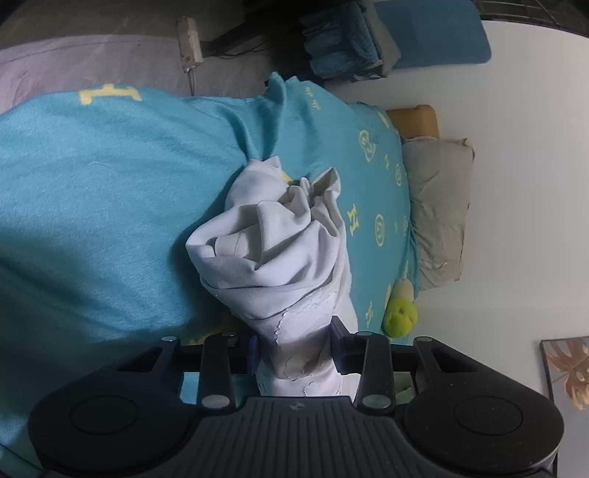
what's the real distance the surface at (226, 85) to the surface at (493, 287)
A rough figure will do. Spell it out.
one hundred fifty-eight centimetres
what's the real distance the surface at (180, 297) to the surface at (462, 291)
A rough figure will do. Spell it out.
one hundred fifty-six centimetres
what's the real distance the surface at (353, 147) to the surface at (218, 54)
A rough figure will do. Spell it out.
fifty-nine centimetres
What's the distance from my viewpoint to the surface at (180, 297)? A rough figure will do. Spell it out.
fifteen centimetres
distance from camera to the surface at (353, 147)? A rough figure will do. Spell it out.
forty-four centimetres
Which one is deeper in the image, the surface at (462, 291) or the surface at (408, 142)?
the surface at (462, 291)
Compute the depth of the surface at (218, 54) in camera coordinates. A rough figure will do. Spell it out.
sixty-five centimetres
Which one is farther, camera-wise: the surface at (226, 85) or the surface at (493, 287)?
the surface at (493, 287)
